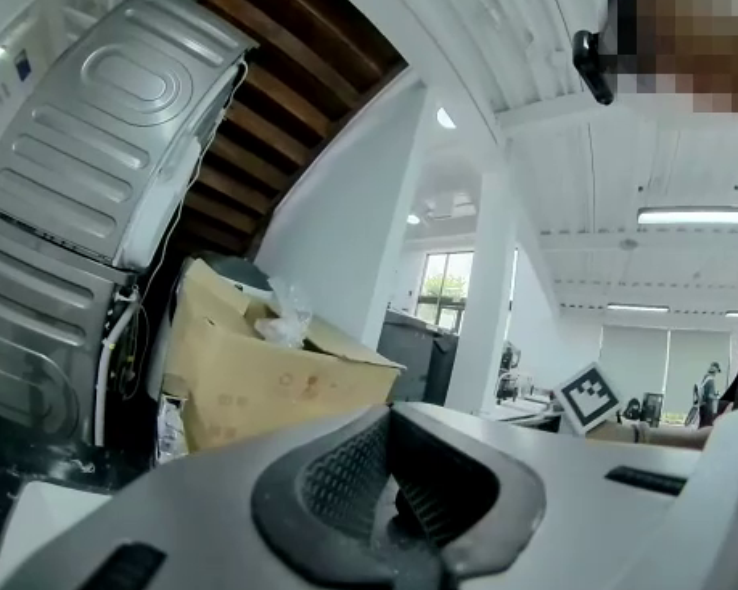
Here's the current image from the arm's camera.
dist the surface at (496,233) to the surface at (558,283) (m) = 3.8
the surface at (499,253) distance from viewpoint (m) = 1.5
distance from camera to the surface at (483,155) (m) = 1.6
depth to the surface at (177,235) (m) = 1.9
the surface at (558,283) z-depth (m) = 4.0
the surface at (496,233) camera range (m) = 1.6
